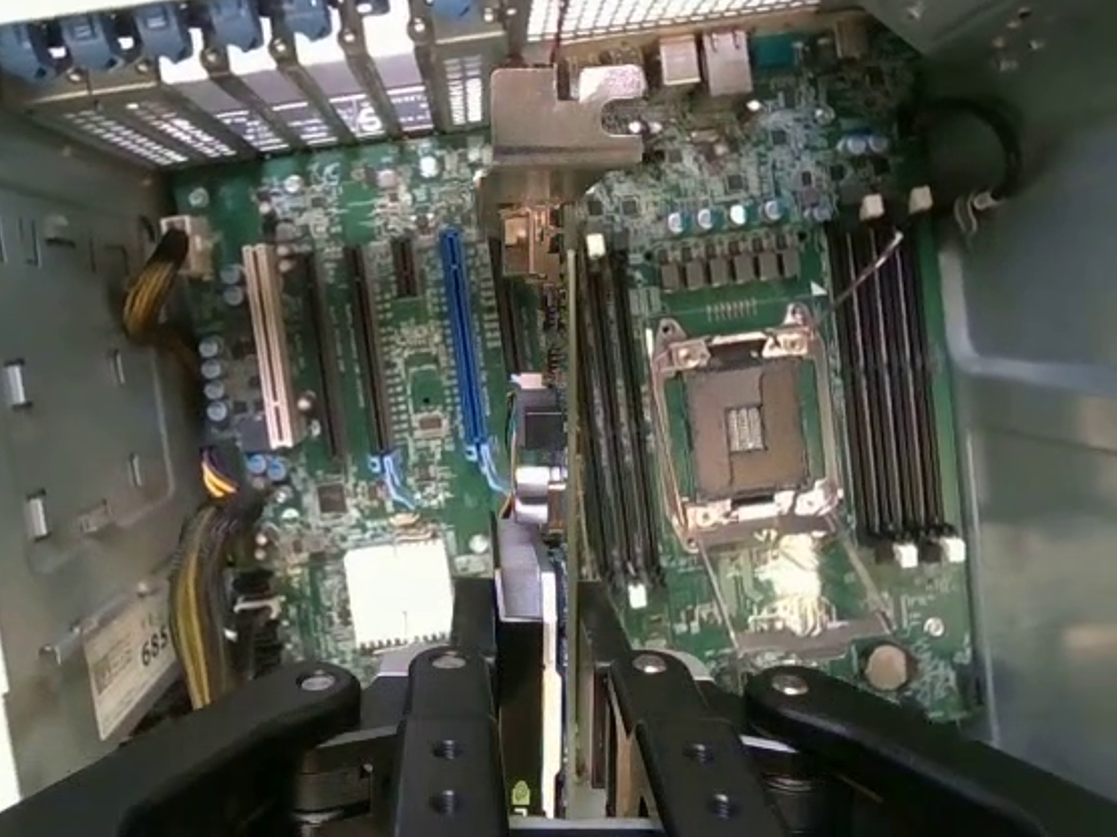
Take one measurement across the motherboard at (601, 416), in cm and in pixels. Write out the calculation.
Physical span ≈ 31.5 cm
Opposite edges: (205, 478), (947, 363)
Apparent span = √((947 - 205)² + (478 - 363)²) = 751 px
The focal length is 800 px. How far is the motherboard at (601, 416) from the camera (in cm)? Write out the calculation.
Depth = focal length × physical span / apparent span = 800 × 31.5 / 751 = 33.6 cm
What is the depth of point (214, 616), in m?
0.270
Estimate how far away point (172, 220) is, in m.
0.319
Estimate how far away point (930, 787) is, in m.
0.082
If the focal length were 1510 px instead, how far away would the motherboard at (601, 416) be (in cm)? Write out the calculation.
Depth = focal length × physical span / apparent span = 1510 × 31.5 / 751 = 63.3 cm
